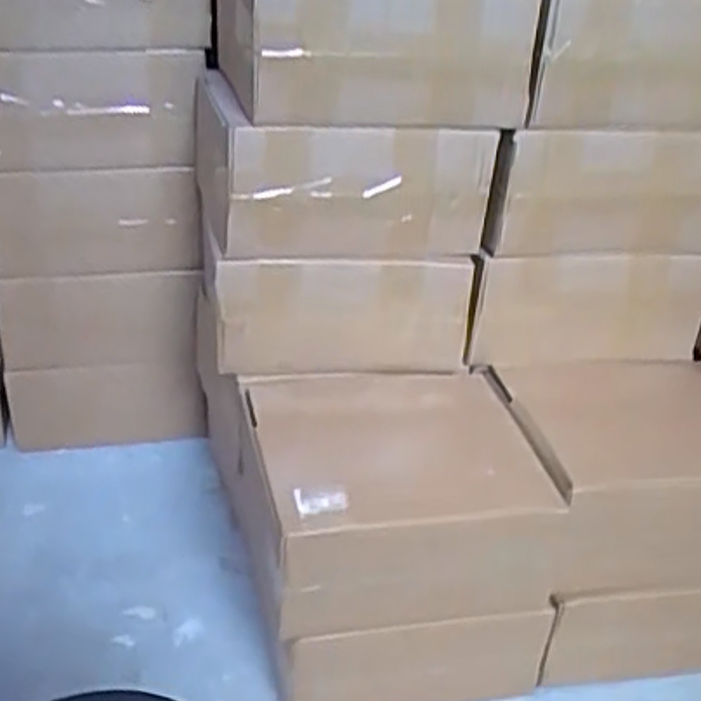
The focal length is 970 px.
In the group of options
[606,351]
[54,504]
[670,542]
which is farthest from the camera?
[54,504]

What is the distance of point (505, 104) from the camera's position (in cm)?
81.5

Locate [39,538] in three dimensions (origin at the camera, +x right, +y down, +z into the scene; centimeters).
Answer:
(-36.1, 21.7, 109.5)

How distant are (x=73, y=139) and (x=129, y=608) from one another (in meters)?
0.51

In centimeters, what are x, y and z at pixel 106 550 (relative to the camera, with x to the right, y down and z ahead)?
(-27.8, 22.8, 108.2)

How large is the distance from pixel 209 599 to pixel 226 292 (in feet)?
1.15

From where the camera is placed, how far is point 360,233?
0.91m

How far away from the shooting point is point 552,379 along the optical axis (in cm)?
100.9

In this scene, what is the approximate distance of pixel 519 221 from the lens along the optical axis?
0.92 m

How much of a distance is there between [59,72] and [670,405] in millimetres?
689

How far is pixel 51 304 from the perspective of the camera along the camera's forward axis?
1145mm

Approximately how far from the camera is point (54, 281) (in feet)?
3.72

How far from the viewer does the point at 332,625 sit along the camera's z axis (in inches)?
33.01

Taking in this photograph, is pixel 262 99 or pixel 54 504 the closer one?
pixel 262 99

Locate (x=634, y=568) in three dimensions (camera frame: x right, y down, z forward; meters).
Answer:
(0.261, 0.201, 0.897)

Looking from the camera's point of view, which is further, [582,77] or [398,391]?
[398,391]

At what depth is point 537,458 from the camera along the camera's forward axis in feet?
2.86

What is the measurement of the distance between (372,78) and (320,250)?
0.16m

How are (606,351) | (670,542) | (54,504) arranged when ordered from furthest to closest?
(54,504) → (606,351) → (670,542)

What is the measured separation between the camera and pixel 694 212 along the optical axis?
0.93 metres

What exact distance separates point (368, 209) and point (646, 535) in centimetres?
38.5

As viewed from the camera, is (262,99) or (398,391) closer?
(262,99)

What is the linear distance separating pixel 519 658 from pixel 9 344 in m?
0.69
